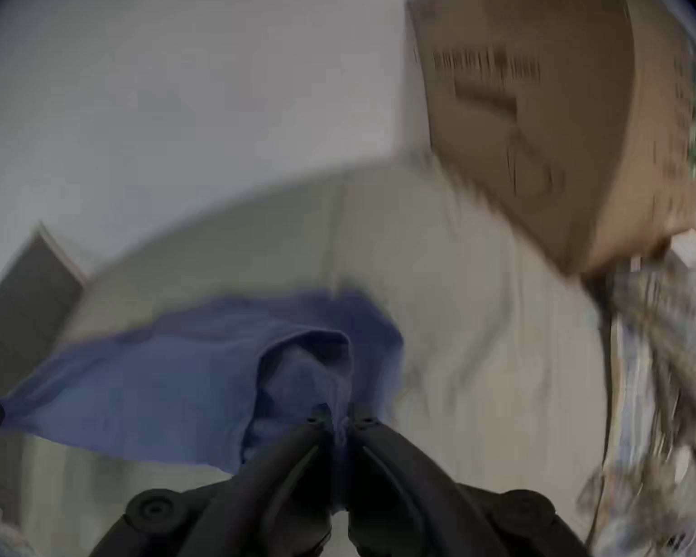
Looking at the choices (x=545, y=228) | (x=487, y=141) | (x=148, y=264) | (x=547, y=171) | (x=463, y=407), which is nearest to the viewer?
(x=463, y=407)

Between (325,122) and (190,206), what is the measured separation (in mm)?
500

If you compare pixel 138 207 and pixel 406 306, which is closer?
pixel 406 306

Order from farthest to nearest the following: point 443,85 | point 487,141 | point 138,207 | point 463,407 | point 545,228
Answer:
point 138,207
point 443,85
point 487,141
point 545,228
point 463,407

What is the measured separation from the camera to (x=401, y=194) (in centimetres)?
51.4

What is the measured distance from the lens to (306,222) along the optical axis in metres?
0.509

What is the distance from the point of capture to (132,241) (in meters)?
0.752

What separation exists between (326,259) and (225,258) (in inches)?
8.89

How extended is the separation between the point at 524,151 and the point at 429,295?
0.954ft

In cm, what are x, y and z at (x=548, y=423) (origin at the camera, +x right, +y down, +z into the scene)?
(20.3, 13.8, 17.7)

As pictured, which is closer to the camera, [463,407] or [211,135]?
[463,407]

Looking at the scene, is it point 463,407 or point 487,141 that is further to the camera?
point 487,141

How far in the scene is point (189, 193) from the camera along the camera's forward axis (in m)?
0.696

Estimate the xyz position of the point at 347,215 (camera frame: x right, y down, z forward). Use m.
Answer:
(-0.001, -0.124, 0.495)

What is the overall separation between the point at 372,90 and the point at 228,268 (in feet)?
1.935

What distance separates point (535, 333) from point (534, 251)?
0.517ft

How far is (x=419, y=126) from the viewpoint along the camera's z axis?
67.0cm

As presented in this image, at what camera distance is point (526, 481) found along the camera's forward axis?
0.478 ft

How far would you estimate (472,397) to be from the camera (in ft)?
0.716

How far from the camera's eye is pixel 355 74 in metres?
0.549

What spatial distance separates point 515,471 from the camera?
0.513 feet

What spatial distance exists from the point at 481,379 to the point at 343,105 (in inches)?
27.77

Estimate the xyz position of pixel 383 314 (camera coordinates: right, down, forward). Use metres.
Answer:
(0.044, 0.044, 0.311)
